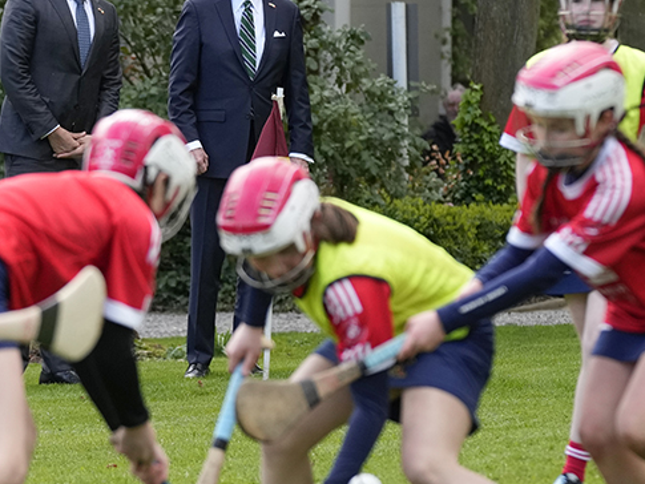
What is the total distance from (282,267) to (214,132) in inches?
351

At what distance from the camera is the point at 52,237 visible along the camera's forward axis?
7.67 m

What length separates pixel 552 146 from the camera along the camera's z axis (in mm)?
7653

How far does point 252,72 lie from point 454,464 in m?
9.36

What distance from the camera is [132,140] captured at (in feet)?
26.6

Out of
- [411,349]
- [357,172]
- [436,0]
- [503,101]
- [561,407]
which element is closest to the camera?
[411,349]

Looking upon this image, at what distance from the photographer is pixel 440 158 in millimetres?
33342

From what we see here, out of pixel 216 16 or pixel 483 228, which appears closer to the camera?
pixel 216 16

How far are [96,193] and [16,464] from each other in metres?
0.86

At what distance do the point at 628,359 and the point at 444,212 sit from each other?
17320 mm

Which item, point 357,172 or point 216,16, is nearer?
point 216,16

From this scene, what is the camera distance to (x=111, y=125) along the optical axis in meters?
8.21

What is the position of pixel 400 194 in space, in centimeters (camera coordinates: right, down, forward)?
(69, -42, 2652)

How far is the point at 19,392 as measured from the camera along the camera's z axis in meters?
7.43

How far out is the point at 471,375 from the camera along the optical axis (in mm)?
7915

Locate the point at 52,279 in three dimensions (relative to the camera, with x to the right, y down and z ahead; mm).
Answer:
(-697, 98, 7757)

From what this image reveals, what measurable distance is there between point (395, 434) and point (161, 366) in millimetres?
5295

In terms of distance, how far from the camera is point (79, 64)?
16283mm

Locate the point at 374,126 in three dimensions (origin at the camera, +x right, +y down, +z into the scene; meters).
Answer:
(0.43, -0.96, 25.15)

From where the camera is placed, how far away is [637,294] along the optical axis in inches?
312

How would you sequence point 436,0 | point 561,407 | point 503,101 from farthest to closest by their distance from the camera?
point 436,0 → point 503,101 → point 561,407

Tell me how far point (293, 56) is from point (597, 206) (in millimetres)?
9475

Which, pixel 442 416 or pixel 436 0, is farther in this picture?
pixel 436 0
